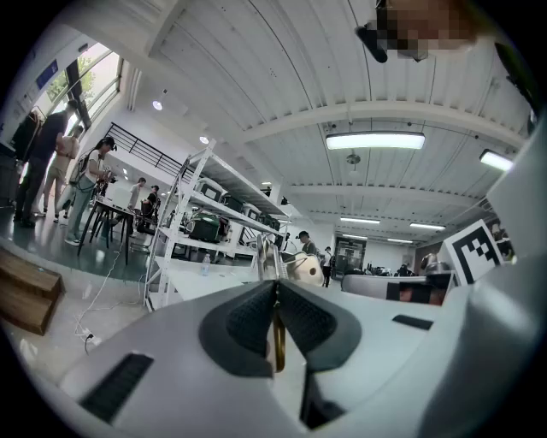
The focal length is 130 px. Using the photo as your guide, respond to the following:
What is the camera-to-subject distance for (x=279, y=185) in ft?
9.92

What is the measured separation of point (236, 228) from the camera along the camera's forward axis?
14.475ft

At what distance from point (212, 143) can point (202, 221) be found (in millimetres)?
774

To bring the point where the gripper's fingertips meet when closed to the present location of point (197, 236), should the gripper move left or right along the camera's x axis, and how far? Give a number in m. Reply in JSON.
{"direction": "left", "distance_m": 0.744}

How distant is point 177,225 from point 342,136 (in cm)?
187.1

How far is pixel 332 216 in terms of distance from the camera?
14.691 feet

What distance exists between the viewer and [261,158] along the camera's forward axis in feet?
7.86

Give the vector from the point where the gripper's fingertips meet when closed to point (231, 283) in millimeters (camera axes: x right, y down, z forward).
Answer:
(-380, 512, 928)

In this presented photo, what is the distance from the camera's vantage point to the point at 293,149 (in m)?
2.13

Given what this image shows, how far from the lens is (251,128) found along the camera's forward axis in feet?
6.01

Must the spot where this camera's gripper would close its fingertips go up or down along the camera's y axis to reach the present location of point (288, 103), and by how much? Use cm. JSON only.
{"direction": "up", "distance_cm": 151.9}

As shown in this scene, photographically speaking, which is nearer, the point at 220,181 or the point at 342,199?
the point at 220,181

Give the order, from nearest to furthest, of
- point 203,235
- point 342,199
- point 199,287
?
point 199,287, point 203,235, point 342,199

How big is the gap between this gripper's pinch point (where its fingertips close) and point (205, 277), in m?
1.15

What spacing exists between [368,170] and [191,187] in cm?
278.6

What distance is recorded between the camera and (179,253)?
265.4cm

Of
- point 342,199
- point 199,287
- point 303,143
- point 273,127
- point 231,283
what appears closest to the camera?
point 199,287

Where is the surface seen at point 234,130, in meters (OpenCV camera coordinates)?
(-0.630, -1.437, 1.807)

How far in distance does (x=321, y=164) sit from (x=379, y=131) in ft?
4.42

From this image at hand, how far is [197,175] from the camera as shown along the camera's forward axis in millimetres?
1010

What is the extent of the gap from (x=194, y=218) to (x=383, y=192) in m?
3.37

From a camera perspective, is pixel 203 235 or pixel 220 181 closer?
pixel 203 235

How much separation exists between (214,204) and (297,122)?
4.573 feet

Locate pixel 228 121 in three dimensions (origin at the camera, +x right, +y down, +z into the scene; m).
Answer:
(-0.700, -1.531, 1.673)

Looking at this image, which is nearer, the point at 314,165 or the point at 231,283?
the point at 231,283

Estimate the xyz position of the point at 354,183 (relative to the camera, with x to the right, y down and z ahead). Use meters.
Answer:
(1.763, -0.784, 2.515)

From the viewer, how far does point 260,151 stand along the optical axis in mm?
2322
